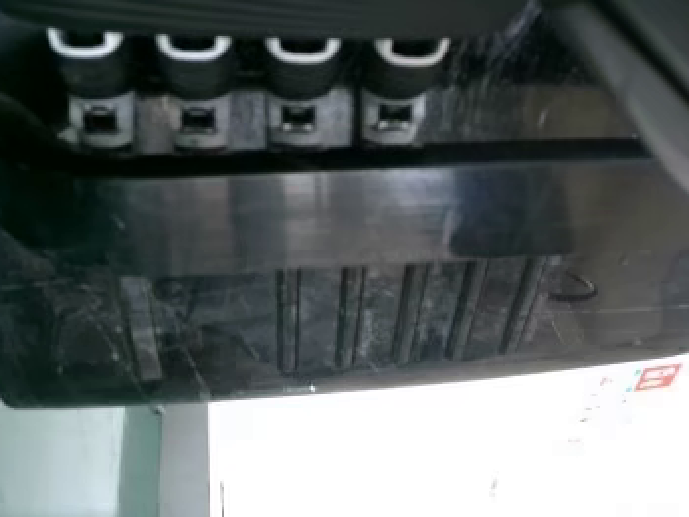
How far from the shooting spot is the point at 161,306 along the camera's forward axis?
191 millimetres

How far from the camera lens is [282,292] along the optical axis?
0.643ft

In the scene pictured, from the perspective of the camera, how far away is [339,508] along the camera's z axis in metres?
1.04

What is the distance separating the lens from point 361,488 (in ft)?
3.33

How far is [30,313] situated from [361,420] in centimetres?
78.3

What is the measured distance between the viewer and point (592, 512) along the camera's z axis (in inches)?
43.32

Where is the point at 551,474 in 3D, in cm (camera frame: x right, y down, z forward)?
(28.8, 29.9, 103.7)

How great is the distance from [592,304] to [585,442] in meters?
0.86

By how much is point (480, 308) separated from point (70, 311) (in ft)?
0.35

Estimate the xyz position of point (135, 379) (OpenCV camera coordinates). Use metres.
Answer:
(-0.059, 0.035, 0.215)

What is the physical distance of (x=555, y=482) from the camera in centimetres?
105.0

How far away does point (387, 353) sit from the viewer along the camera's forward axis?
0.723 feet

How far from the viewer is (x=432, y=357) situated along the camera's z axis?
22.6cm

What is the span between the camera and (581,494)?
107.0 cm

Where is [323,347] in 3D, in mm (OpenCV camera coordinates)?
(-6, 25, 214)
